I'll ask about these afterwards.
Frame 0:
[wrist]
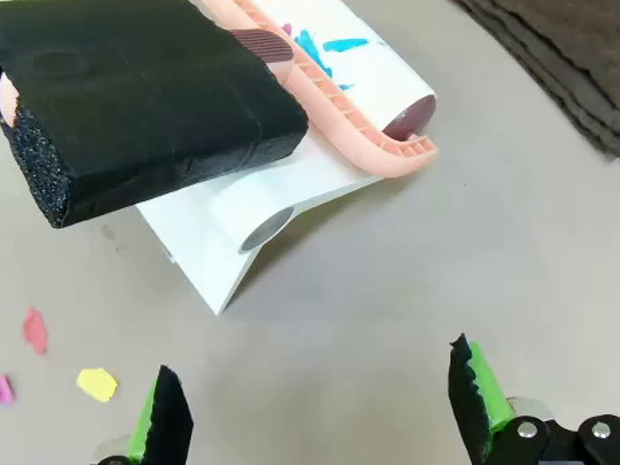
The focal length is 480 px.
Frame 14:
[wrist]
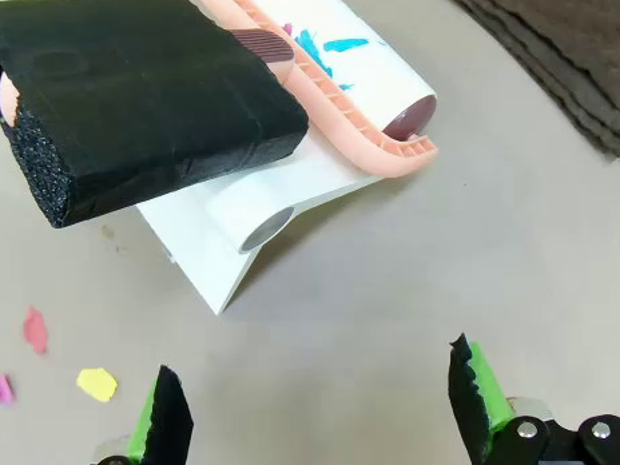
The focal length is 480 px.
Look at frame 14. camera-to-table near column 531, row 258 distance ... 23 centimetres
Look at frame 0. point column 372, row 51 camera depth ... 20 centimetres
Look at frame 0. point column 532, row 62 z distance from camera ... 23 centimetres
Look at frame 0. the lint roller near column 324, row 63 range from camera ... 20 centimetres
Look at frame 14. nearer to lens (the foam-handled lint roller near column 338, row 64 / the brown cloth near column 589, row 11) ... the foam-handled lint roller
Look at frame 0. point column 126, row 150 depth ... 10 centimetres
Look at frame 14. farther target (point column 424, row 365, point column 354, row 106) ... point column 424, row 365
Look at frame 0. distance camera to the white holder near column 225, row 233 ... 16 centimetres
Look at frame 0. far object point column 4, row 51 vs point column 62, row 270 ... point column 62, row 270
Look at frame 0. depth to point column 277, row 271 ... 24 centimetres
